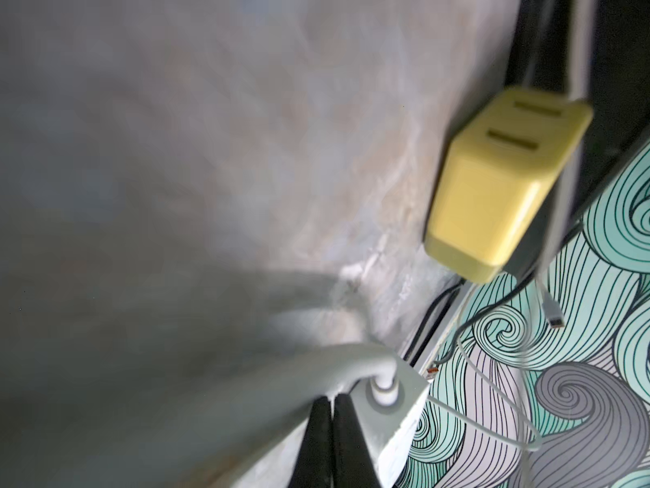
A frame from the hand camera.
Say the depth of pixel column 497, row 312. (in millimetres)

Relative to the camera, pixel column 497, row 312 sits at a depth of 584 mm.

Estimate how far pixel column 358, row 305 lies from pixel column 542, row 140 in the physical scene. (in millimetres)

Measured point to point, pixel column 542, row 140 and pixel column 358, row 305 are 64 mm apart.

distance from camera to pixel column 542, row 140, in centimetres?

The z-distance from the camera to pixel column 542, row 140 is 6.9 cm.

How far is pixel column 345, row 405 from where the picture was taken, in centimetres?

From the viewpoint of this photo, pixel column 345, row 405 is 8.3 cm away.

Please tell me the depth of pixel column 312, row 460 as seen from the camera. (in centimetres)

Seen from the camera, pixel column 312, row 460 lies at a depth of 6.1 cm.

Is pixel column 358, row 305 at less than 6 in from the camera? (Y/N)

Y

